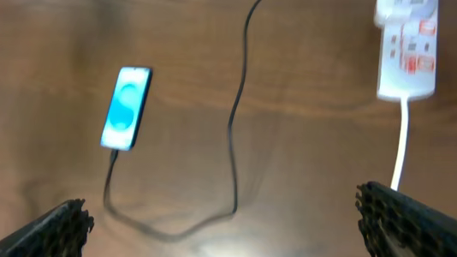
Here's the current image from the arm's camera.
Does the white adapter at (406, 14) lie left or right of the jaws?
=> right
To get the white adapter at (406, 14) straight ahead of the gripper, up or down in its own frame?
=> up
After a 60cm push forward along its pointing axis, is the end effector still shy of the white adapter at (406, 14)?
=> nope
